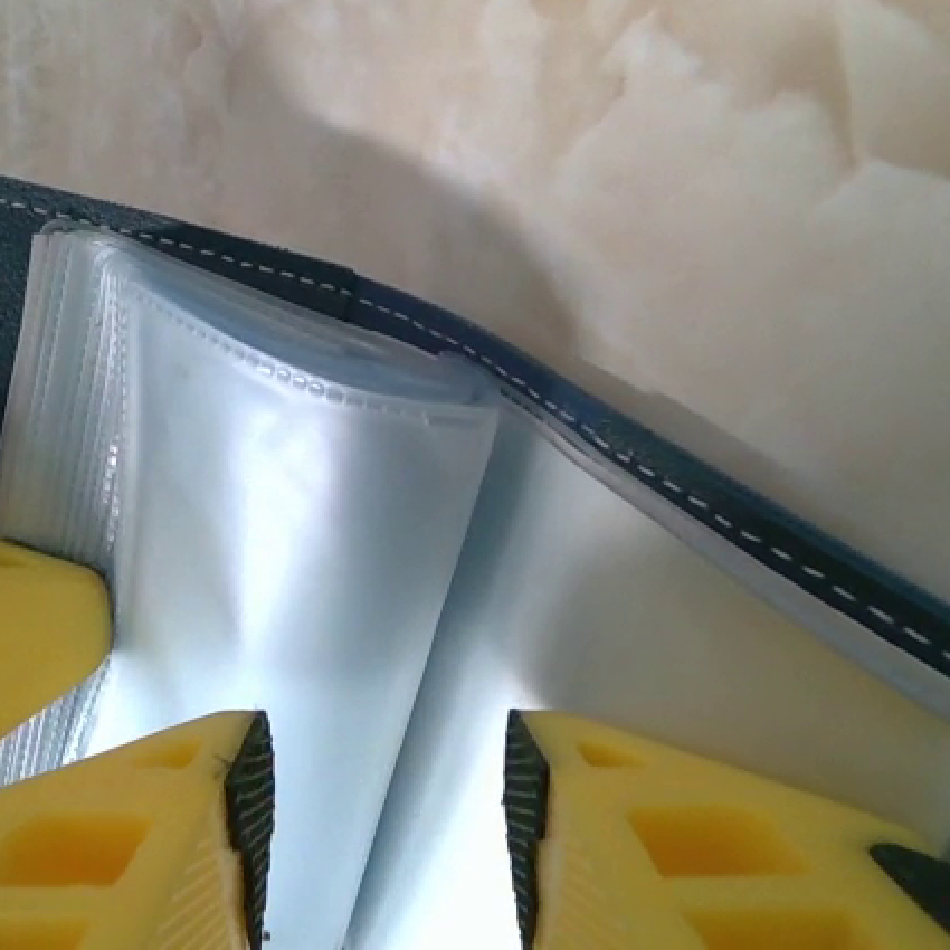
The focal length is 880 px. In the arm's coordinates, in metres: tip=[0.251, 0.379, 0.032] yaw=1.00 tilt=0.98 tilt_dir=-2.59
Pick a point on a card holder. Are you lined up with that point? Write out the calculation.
Card holder: at (633, 591)
Where the gripper would land if lowered vertically: (544, 703)
Error right in the picture ≈ 0.013 m
Error up in the picture ≈ 0.017 m
Picture right, in the arm's axes = (cos(yaw), sin(yaw)) = (cos(1.00), sin(1.00)) = (0.540, 0.841)
Picture up, in the arm's axes = (-sin(yaw), cos(yaw)) = (-0.841, 0.540)
Move = error right · picture right + error up · picture up = 0.013 · (0.540, 0.841) + 0.017 · (-0.841, 0.540) = (-0.007, 0.020) m
Target = tip + move = (0.251, 0.379) + (-0.007, 0.020) = (0.244, 0.399) m
Distance to move = √((-0.007)² + 0.020²) = 0.021 m
Lined up (within 0.02 m)? 0.021 ≥ 0.02, so no
